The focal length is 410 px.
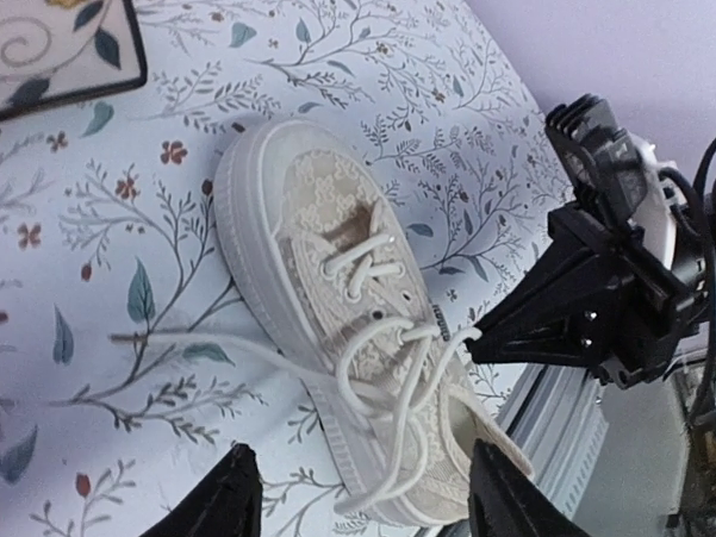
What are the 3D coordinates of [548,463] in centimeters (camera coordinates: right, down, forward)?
(17.6, 18.3, 32.0)

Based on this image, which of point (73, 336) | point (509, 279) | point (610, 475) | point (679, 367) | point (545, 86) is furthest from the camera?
point (679, 367)

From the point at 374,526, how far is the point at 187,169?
0.24m

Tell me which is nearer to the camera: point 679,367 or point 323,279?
point 323,279

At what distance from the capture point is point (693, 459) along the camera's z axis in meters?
0.66

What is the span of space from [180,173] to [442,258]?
0.20 m

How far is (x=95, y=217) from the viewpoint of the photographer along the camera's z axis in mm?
175

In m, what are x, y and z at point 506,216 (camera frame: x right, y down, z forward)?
(0.149, -0.052, 0.386)

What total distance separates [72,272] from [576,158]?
0.23 meters

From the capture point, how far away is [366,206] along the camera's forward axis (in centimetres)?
22.3

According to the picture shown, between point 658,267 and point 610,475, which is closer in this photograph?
point 658,267

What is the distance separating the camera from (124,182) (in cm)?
18.8

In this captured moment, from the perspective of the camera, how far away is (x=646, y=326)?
16.1 centimetres

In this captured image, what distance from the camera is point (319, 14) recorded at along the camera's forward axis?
319mm

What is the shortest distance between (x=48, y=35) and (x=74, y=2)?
0.108 feet

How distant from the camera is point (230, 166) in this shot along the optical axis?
0.19 m

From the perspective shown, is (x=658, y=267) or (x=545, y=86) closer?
(x=658, y=267)

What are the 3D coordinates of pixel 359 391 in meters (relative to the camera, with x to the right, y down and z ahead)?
(0.000, 0.055, 0.177)

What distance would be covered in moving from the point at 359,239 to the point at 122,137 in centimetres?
14.7

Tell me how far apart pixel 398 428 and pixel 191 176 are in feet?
0.56

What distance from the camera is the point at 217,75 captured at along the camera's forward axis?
0.24 m

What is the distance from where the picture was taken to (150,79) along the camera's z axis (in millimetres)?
210

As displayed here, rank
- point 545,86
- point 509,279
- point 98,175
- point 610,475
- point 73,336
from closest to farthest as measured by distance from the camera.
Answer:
point 73,336 → point 98,175 → point 509,279 → point 610,475 → point 545,86
